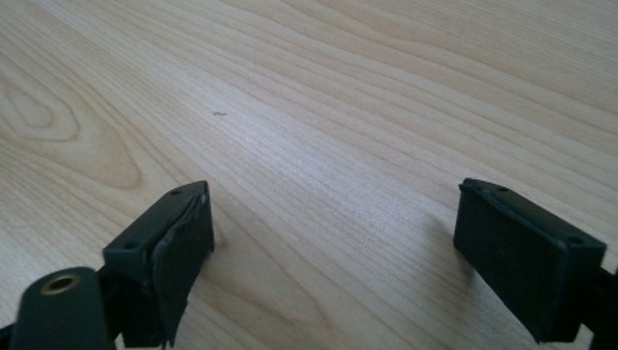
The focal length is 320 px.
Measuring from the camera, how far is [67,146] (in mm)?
121

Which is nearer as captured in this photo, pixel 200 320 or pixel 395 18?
pixel 200 320

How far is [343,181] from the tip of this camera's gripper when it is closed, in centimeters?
0.6

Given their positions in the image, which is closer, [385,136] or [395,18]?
[385,136]

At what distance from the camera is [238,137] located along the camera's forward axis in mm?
124

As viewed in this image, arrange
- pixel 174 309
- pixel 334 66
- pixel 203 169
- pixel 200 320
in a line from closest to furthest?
1. pixel 174 309
2. pixel 200 320
3. pixel 203 169
4. pixel 334 66

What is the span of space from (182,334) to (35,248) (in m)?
0.058

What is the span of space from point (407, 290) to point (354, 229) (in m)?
0.025

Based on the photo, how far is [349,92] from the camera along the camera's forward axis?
0.135m

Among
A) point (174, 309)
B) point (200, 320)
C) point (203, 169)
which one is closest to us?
point (174, 309)

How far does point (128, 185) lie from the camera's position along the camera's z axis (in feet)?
0.371

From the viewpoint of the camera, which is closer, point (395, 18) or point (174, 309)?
point (174, 309)

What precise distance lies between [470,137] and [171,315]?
0.118m

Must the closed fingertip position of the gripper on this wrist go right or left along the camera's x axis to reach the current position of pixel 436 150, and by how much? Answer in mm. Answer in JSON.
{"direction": "right", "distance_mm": 40}

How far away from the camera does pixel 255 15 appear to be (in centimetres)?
16.0

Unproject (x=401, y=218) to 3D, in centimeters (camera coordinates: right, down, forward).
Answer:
(3.2, 1.5, 10.8)

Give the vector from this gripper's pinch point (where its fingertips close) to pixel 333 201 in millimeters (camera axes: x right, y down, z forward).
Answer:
(0, 3, -1)

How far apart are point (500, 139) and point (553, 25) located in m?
0.082

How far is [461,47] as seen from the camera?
14.9cm

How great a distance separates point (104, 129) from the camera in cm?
12.5

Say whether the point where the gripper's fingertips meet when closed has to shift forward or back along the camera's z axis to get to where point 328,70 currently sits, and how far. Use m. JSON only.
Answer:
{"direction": "forward", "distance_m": 0.029}

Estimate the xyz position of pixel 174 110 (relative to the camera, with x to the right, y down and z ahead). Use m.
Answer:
(-0.055, -0.027, 0.130)

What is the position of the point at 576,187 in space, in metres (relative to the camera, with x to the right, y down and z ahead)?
(0.098, 0.005, 0.115)

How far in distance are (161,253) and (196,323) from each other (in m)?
0.044

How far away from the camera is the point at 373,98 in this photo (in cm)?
13.3

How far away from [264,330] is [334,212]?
0.140 feet

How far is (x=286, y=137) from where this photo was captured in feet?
0.406
